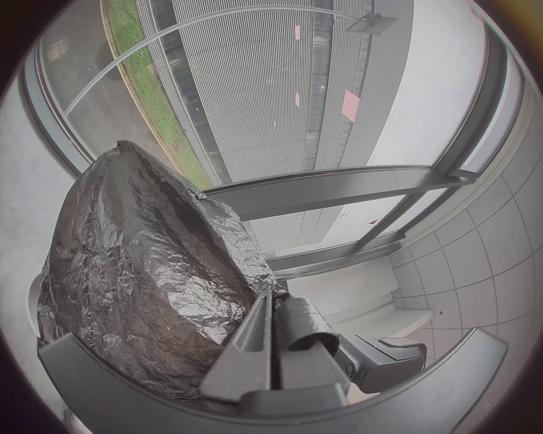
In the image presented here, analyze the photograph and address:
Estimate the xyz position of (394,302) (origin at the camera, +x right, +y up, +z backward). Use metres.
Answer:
(2.549, -1.745, -2.194)

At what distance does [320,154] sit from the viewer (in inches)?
22.89

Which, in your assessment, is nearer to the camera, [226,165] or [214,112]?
[214,112]

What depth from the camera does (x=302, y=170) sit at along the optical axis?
64.0cm

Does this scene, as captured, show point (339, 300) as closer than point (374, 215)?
No

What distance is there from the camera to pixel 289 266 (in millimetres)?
1707

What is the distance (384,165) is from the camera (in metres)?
0.641

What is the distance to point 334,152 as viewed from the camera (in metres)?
0.574

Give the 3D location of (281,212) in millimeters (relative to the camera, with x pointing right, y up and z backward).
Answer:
(43, 25, -601)

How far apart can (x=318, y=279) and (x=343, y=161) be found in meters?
1.905

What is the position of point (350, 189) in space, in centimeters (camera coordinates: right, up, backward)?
(35.4, 13.0, -60.0)

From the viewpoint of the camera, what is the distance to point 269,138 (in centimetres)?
48.9

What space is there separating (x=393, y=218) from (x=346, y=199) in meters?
1.007

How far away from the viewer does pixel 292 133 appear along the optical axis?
484mm

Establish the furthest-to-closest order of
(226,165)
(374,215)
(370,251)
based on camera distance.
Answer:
(370,251), (374,215), (226,165)

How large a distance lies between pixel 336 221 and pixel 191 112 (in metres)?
1.177

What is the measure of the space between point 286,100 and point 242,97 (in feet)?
0.451

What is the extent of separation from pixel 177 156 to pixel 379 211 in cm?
146.9

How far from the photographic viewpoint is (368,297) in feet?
6.620

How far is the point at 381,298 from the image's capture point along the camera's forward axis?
220.0 cm

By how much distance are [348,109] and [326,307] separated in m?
2.408

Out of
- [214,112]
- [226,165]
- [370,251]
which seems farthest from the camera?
[370,251]

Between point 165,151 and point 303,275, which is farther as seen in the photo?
point 303,275
